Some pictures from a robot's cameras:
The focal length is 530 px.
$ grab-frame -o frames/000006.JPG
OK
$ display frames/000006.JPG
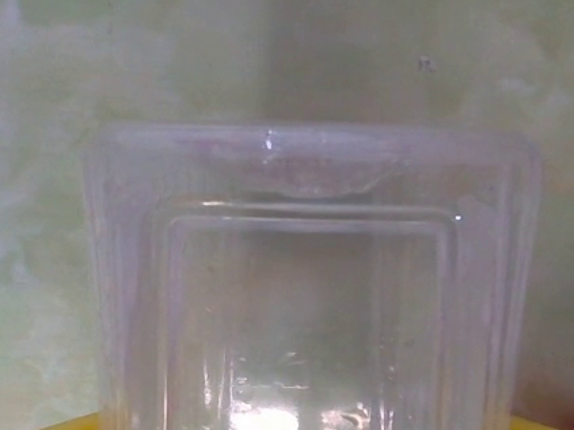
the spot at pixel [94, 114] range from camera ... 12 cm
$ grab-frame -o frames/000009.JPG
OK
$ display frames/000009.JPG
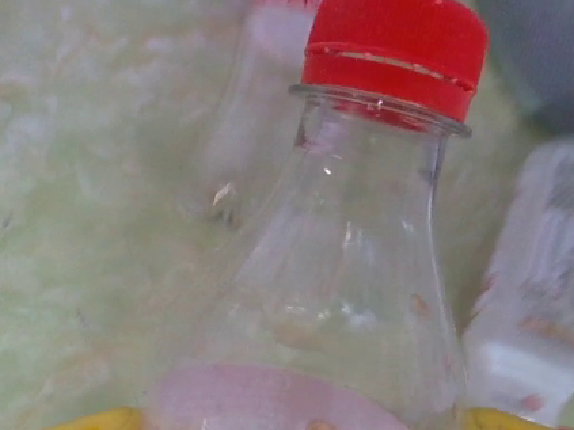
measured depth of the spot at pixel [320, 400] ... 8 cm
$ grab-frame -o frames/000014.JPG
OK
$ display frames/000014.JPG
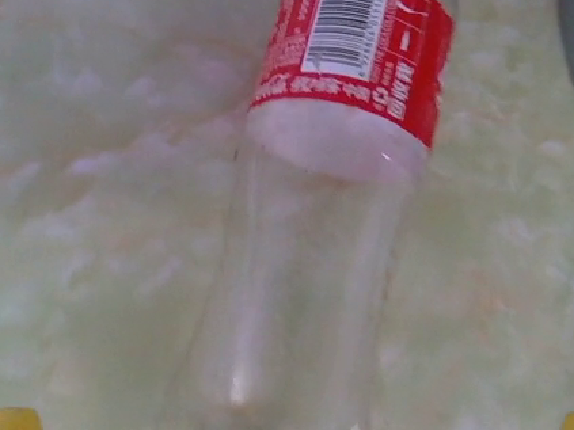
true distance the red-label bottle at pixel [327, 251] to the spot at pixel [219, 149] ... 6 cm
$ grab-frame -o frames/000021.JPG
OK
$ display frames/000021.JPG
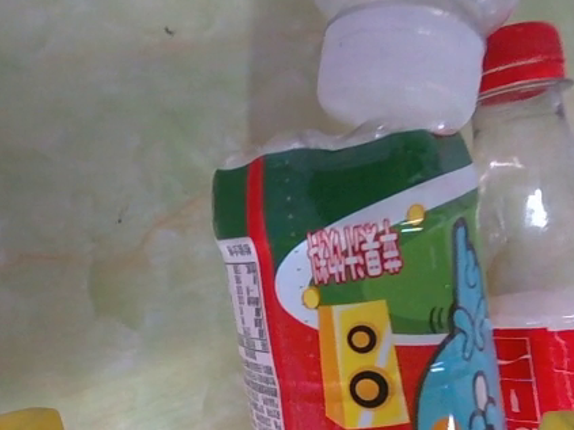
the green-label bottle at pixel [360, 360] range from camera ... 10 cm
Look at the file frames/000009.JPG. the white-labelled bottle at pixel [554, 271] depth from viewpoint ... 29 cm
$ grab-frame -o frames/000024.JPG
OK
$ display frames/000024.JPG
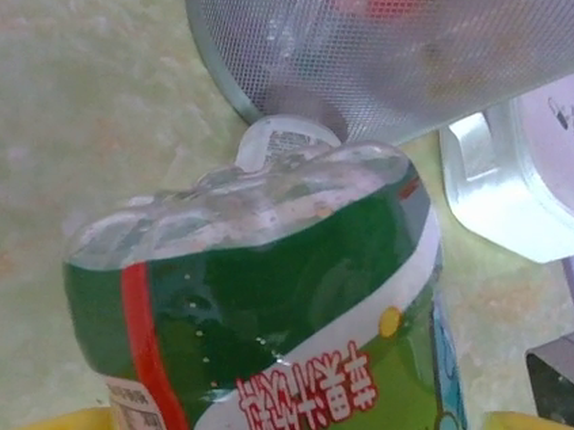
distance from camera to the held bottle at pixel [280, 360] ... 8 cm
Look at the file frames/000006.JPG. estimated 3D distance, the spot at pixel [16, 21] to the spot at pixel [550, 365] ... 15 cm
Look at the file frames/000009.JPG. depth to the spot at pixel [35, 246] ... 28 cm
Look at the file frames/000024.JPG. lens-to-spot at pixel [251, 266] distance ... 8 cm
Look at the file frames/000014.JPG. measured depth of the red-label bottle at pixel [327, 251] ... 21 cm
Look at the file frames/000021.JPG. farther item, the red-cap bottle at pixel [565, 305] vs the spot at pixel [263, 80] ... The spot at pixel [263, 80]
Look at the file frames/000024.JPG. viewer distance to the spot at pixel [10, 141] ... 27 cm
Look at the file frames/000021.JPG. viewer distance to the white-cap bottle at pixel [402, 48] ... 12 cm
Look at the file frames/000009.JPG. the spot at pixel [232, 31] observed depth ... 33 cm
